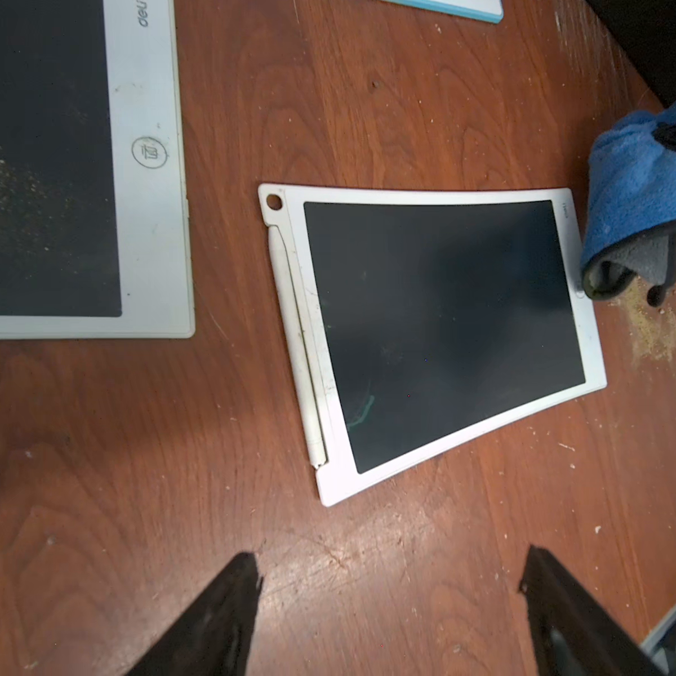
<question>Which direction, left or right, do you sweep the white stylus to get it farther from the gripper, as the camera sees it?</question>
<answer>Left</answer>
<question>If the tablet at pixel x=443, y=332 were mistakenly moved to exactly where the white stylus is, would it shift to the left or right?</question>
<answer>Left</answer>
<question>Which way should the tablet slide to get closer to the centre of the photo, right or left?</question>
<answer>Left</answer>
